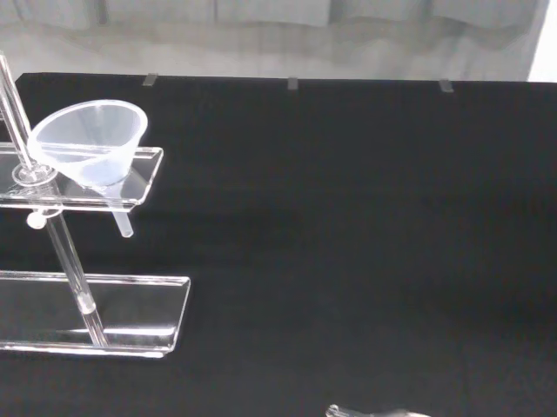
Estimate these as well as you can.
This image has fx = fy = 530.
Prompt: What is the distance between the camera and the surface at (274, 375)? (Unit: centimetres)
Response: The surface at (274, 375) sits about 50.0 centimetres away.

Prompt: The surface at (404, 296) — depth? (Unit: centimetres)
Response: The surface at (404, 296) sits about 57.3 centimetres away.

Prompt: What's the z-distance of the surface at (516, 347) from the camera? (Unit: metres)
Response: Depth: 0.524 metres.

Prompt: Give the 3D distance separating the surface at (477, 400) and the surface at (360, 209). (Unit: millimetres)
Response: I'd say 274 millimetres.

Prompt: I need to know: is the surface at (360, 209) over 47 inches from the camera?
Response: no

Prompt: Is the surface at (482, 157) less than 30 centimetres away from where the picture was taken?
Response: no

